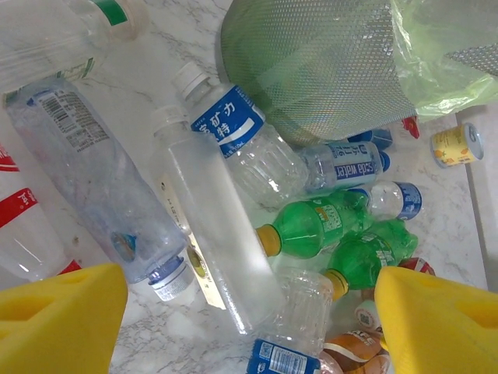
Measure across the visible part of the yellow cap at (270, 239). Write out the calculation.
Actual size ≈ 3.0 cm
Edge pixels: (264, 226), (277, 254)
Apparent size = √((277 − 264)² + (254 − 226)²) = 31 px
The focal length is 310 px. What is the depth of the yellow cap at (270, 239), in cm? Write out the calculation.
Distance from the camera = focal length × actual size / apparent size = 310 × 3.0 / 31 = 30.0 cm
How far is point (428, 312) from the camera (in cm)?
6.8
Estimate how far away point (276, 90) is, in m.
0.297
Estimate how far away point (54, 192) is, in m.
0.239
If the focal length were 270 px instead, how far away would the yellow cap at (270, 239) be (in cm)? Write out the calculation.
Distance from the camera = focal length × actual size / apparent size = 270 × 3.0 / 31 = 26.1 cm
